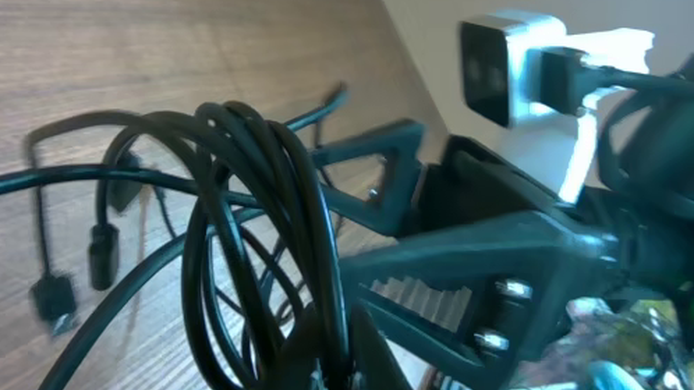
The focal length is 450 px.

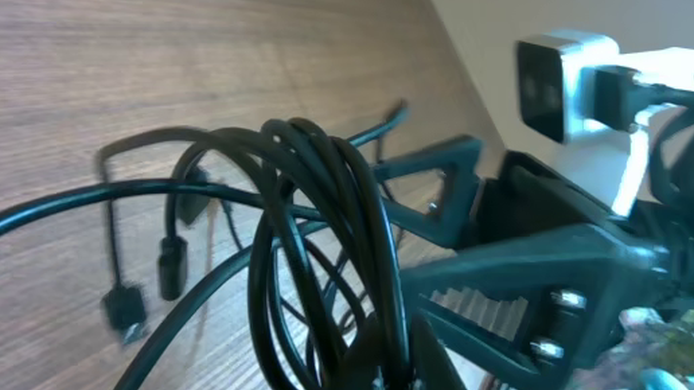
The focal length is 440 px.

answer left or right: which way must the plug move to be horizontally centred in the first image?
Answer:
Right
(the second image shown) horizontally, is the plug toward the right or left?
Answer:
Left
